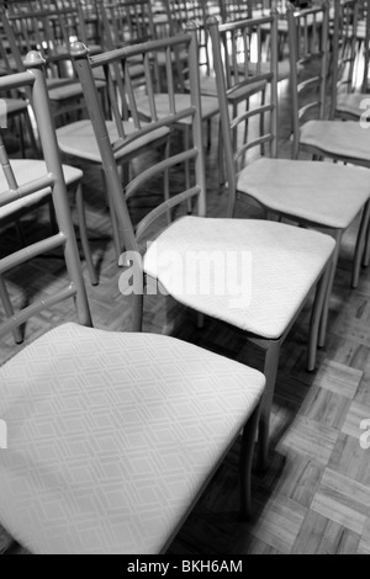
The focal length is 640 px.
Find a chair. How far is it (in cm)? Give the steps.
Location: (206, 235)
Edge pixels: (80, 47), (265, 465)
Size in pixels = √((265 - 80)² + (465 - 47)²) = 457 px
Real size ≈ 99.1 cm
Depth = focal length × real size / size in pixels = 640 × 99.1 / 457 = 138.8 cm
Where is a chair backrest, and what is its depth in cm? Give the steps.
Location: (144, 126)
Edge pixels: (137, 44), (137, 249)
Size in pixels = 249 - 44 = 205 px
Real size ≈ 44.3 cm
Depth = focal length × real size / size in pixels = 640 × 44.3 / 205 = 138.3 cm
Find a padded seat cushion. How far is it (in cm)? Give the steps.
Location: (233, 274)
Edge pixels: (144, 259), (317, 276)
Size in pixels = √((317 - 144)² + (276 - 259)²) = 174 px
Real size ≈ 37.3 cm
Depth = focal length × real size / size in pixels = 640 × 37.3 / 174 = 137.2 cm
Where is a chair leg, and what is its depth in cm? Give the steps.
Location: (268, 402)
Edge pixels: (260, 469), (273, 340)
Size in pixels = √((273 - 260)² + (469 - 340)²) = 130 px
Real size ≈ 26.3 cm
Depth = focal length × real size / size in pixels = 640 × 26.3 / 130 = 129.5 cm
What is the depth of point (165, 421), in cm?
106.1
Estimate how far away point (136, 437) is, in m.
1.04
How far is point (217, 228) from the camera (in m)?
1.52
